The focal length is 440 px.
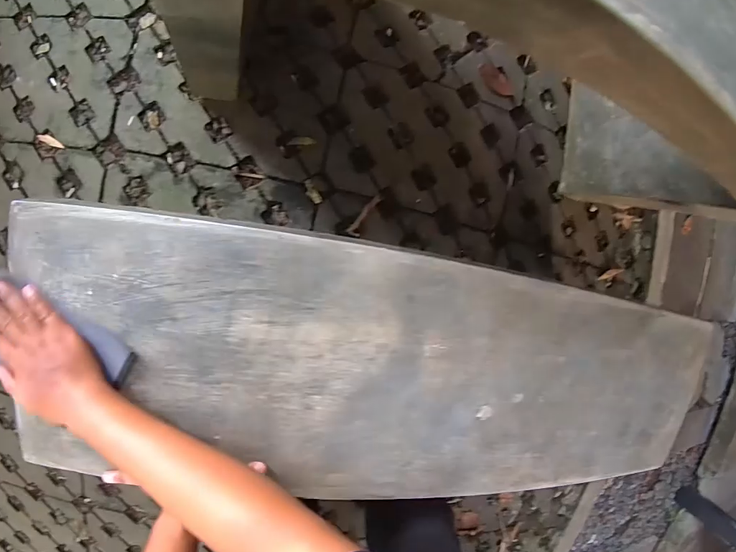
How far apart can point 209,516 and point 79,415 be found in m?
0.15

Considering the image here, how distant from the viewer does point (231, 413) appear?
43.0 cm

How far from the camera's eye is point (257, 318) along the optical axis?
1.385 feet

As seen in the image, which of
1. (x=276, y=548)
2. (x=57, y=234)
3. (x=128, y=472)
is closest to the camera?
(x=276, y=548)

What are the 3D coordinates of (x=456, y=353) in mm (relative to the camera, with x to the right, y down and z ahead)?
(103, 87, 495)

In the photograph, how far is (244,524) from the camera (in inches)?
10.60

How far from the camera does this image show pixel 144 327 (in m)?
0.39

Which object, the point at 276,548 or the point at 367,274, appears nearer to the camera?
the point at 276,548

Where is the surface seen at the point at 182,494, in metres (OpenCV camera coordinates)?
(-0.138, 0.170, 0.289)

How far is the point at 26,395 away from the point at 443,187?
86.9cm

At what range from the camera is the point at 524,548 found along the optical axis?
1334 mm

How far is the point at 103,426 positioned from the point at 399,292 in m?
0.31

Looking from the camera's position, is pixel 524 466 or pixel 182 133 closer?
pixel 524 466

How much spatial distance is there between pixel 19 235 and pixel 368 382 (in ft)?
1.31

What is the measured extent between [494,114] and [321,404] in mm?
815

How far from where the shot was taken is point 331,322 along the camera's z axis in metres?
0.45

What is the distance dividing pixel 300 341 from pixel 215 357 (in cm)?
8.7

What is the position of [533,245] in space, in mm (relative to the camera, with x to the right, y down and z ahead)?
(424, -79, 1066)

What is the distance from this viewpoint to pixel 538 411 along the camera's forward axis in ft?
1.82

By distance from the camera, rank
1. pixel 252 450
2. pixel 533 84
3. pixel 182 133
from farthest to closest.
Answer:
pixel 533 84 → pixel 182 133 → pixel 252 450

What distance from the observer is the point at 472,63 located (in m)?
0.95

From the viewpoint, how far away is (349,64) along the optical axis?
0.88 m

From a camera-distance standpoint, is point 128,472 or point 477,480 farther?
point 477,480
